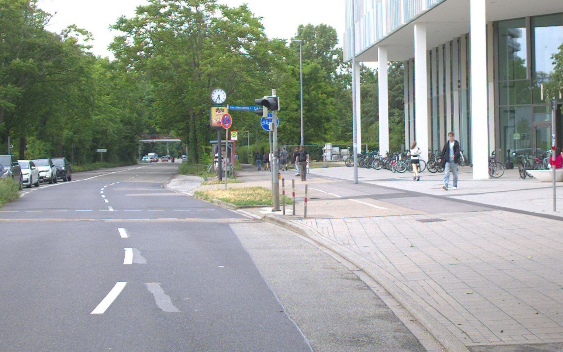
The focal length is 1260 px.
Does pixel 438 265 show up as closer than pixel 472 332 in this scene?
No

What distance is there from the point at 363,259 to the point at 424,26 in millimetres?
54635

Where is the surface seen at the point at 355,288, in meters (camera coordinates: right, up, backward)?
(0.86, -1.29, -14.60)

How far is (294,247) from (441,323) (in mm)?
9996

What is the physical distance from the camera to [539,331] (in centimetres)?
1053

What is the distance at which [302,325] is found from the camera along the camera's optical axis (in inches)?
449

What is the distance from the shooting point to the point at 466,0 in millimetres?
59073

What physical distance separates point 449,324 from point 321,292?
10.7 feet

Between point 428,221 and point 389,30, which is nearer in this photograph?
point 428,221

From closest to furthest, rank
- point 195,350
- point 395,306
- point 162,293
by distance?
1. point 195,350
2. point 395,306
3. point 162,293

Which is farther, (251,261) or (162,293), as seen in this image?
(251,261)

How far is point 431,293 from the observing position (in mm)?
13579

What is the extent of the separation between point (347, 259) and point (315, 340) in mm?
8285

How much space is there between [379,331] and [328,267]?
6470 millimetres

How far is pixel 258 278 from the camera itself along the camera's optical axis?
1571 centimetres

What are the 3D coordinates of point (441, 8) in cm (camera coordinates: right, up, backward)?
(793, 826, -6285)

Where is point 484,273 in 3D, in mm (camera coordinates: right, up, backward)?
(2450, -1170, -15271)

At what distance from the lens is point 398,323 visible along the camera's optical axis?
37.8 feet

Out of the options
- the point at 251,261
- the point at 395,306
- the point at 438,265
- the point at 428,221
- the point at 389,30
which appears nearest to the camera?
the point at 395,306

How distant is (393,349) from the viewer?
9929mm

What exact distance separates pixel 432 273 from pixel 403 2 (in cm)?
5771

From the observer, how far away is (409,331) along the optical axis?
10918 millimetres

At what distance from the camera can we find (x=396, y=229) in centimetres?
2380
